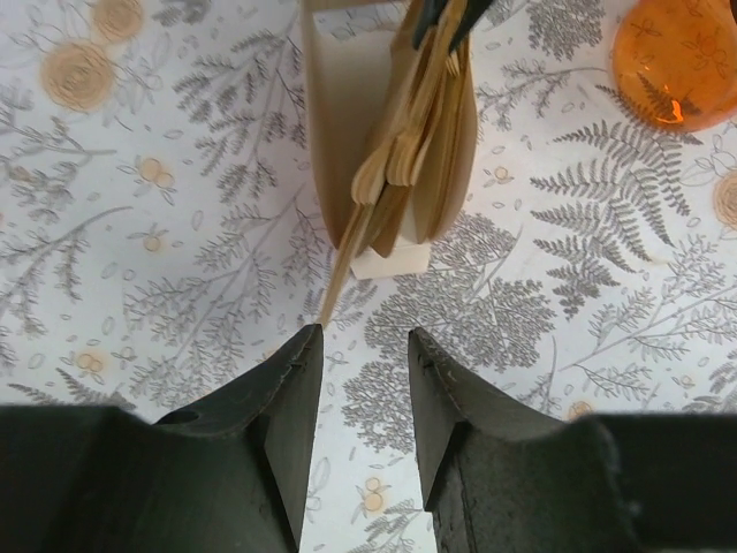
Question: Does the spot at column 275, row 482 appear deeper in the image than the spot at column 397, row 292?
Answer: no

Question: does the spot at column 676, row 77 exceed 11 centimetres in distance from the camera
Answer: yes

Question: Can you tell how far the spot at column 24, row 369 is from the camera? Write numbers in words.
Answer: twenty-six centimetres

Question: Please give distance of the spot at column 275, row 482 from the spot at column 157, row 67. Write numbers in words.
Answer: twenty-six centimetres

